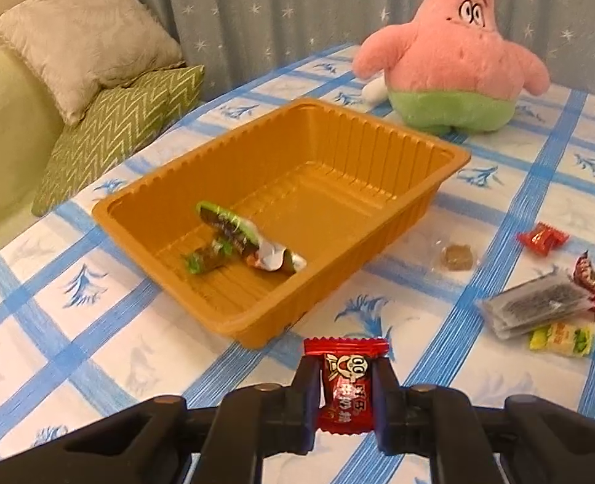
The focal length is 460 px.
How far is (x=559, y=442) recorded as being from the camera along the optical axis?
0.219 feet

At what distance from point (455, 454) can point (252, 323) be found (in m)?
0.195

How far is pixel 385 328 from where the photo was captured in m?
0.324

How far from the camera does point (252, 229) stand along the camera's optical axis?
0.387m

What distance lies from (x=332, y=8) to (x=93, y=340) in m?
0.845

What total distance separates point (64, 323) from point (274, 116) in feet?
0.961

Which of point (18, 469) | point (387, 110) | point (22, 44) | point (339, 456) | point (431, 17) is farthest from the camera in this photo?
point (22, 44)

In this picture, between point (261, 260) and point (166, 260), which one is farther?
point (166, 260)

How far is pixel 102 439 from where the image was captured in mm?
79

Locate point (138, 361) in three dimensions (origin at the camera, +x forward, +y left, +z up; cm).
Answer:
(32.4, 12.2, -8.8)

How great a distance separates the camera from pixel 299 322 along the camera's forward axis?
33.8 cm

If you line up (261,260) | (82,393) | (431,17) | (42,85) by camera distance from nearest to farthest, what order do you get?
(82,393) → (261,260) → (431,17) → (42,85)

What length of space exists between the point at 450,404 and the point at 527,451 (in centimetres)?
2.1

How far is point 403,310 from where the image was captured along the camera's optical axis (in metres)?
0.335

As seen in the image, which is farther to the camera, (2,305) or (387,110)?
(387,110)

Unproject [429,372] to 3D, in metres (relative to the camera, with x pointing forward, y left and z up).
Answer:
(0.289, -0.087, -0.087)

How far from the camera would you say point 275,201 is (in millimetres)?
461

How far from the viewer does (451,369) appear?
0.946 ft

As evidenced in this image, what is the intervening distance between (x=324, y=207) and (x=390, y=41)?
0.685ft

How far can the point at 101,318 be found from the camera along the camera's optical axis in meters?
0.363

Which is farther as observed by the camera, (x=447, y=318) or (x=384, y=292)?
(x=384, y=292)

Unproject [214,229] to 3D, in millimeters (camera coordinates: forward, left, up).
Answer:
(435, 80, 12)

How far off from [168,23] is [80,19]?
279mm
